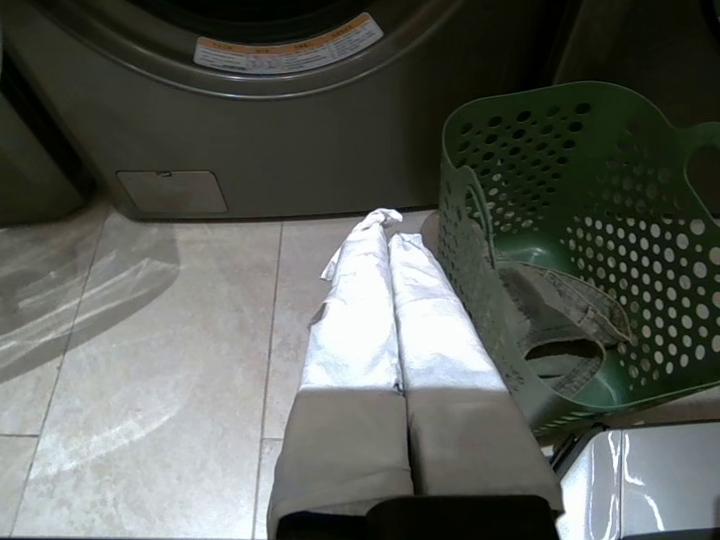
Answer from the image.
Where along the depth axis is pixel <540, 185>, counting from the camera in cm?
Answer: About 79.5 cm
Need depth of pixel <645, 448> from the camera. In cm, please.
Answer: About 49.1 cm
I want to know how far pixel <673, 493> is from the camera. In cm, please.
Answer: About 47.4 cm
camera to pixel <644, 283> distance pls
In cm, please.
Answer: About 69.3 cm
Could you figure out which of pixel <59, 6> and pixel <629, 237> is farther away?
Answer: Pixel <629, 237>
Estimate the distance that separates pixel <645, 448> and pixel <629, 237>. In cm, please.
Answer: About 32.0 cm
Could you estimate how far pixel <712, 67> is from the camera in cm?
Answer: About 64.8 cm
